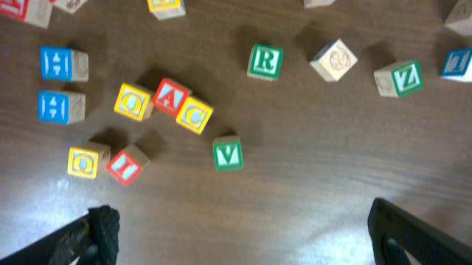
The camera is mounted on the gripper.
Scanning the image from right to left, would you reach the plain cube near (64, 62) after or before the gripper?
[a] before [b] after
b
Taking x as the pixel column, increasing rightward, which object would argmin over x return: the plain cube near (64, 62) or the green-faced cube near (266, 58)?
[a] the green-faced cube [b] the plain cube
b
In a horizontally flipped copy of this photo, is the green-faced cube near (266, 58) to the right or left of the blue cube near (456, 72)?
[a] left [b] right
b
